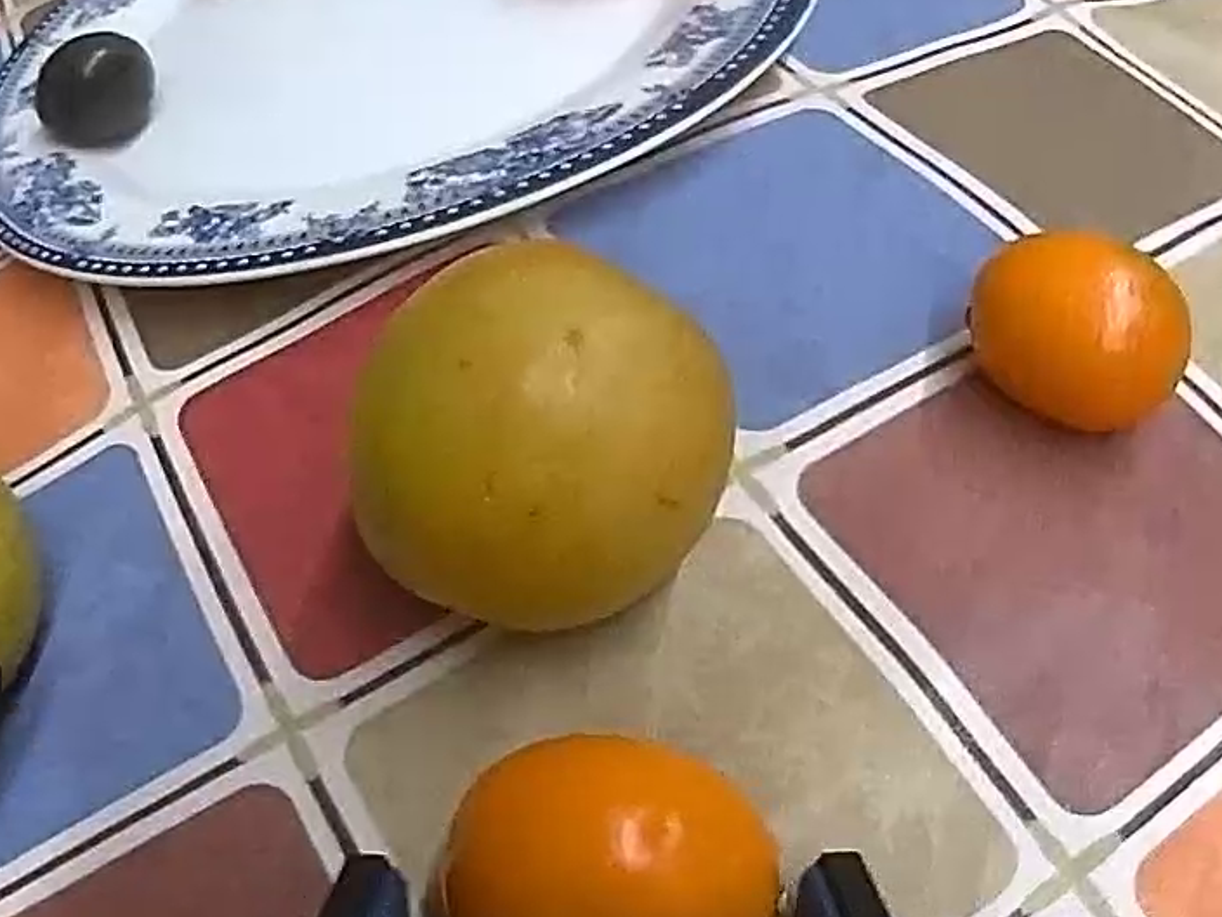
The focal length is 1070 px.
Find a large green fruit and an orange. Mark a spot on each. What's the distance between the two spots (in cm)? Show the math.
Large green fruit: at (542, 412), depth ≈ 11.8 cm
Orange: at (608, 874), depth ≈ 10.7 cm
Difference in the image plane ≈ 4.9 cm
Depth difference = 11.8 - 10.7 = 1.1 cm
Distance = √(difference in the image plane² + depth difference²) = √(4.9² + 1.1²) = 5.0 cm
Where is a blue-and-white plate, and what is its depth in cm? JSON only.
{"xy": [407, 82], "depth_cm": 22.0}
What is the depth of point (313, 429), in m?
0.175
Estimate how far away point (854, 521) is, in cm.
15.5
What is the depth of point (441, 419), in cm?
12.1
